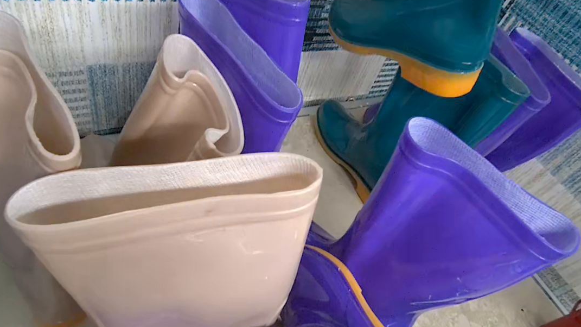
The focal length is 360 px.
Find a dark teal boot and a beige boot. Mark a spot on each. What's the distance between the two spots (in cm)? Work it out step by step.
Dark teal boot: pixel (358, 145), depth ≈ 62.9 cm
Beige boot: pixel (170, 247), depth ≈ 20.2 cm
Gap in the image plane ≈ 24.2 cm
Depth gap = 62.9 − 20.2 = 42.7 cm
Total distance = √(gap in the image plane² + depth gap²) = √(24.2² + 42.7²) = 49.1 cm
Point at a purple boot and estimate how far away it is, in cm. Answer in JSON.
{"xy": [449, 233], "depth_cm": 33.7}
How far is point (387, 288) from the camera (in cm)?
40.2
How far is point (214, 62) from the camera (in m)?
0.324
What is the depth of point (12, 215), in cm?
18.5
